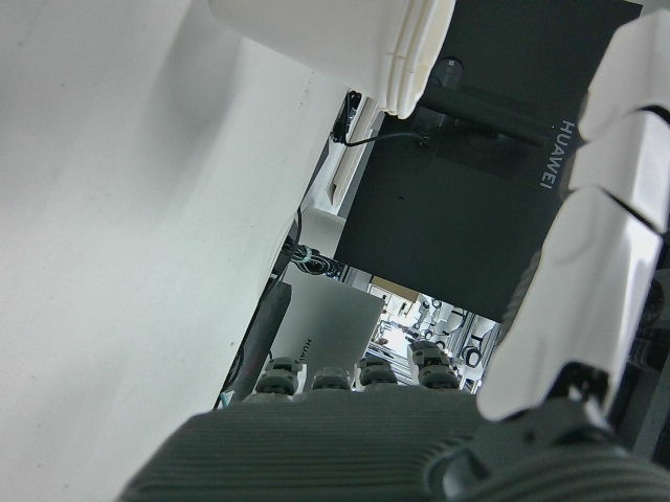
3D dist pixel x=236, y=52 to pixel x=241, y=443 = 27.3 centimeters
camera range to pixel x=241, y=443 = 8.9 centimeters
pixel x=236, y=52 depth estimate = 30.4 centimeters
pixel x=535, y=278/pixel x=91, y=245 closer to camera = Pixel x=535, y=278
